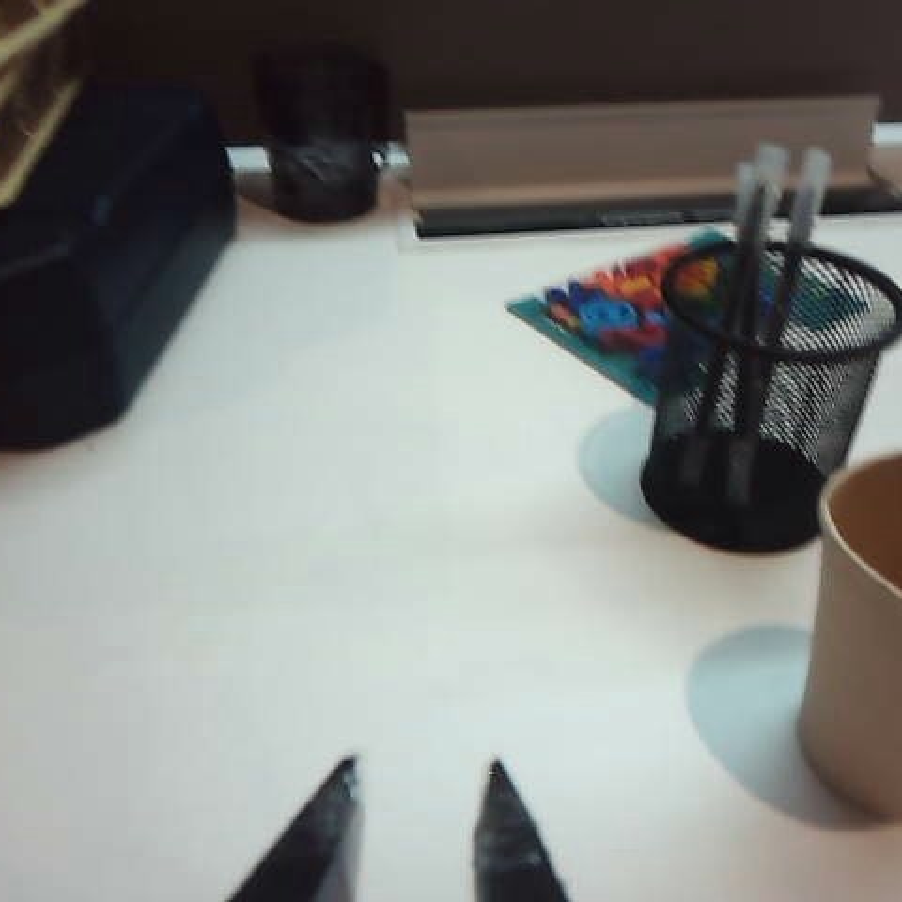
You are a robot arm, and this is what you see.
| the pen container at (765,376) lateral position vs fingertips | 0.098 meters to the right |
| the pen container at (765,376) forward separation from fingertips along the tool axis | 0.210 meters |
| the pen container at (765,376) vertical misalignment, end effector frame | 0.042 meters down |
